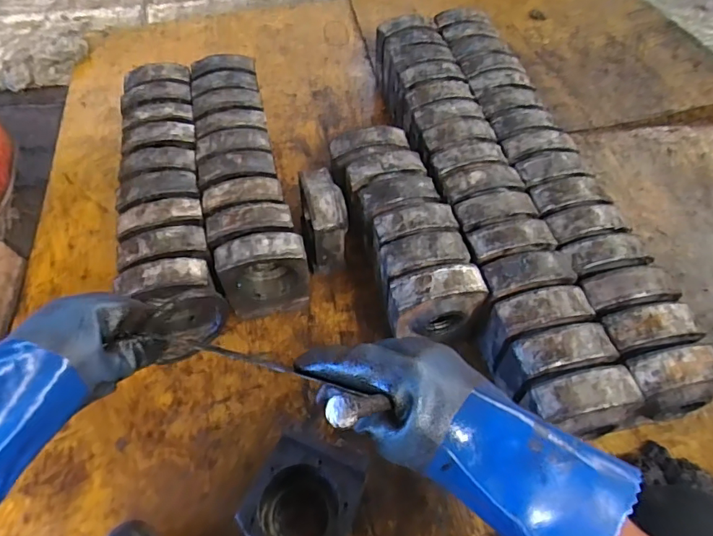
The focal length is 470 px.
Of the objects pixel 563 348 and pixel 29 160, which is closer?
pixel 563 348

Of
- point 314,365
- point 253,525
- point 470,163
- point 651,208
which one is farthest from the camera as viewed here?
point 651,208

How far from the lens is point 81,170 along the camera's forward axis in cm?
124.2

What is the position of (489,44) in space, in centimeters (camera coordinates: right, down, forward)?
(36.4, -61.0, 128.6)

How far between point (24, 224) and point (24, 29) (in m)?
1.00

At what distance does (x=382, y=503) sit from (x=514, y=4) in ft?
5.99

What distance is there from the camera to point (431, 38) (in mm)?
1287

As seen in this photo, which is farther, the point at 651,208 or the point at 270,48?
the point at 270,48

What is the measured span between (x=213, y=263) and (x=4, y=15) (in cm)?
162.1

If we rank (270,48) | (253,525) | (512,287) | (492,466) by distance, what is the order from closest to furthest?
(492,466), (253,525), (512,287), (270,48)

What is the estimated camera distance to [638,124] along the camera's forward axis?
143.4 cm

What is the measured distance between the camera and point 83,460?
826 mm

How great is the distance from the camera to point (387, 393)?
1.035ft

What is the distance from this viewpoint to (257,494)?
719 millimetres

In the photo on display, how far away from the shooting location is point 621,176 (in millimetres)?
1314

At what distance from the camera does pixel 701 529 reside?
1.085 feet

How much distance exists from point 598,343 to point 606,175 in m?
0.76

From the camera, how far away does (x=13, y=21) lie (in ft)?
5.62

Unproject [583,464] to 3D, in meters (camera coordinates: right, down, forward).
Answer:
(0.141, 0.122, 0.292)

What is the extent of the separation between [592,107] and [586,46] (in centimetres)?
33.5

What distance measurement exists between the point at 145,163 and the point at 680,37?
181.4 cm

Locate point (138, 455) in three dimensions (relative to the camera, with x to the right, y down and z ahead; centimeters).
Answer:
(-38.4, 32.9, 83.1)

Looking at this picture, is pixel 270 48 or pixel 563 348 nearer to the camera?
pixel 563 348
